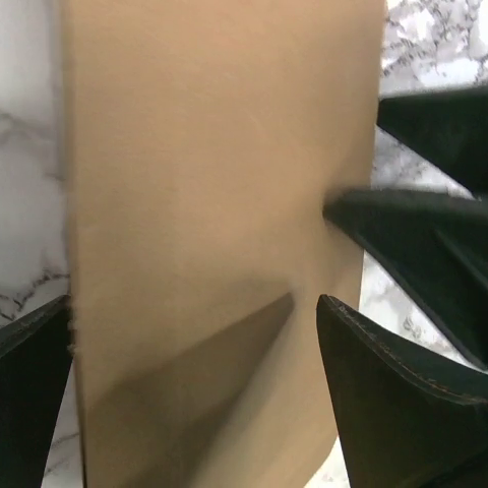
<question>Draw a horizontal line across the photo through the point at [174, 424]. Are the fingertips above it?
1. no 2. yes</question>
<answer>2.</answer>
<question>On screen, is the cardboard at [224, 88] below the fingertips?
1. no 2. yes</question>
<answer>1.</answer>
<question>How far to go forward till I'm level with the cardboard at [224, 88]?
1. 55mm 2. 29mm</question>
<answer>2.</answer>
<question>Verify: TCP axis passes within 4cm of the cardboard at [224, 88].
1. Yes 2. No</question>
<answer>2.</answer>
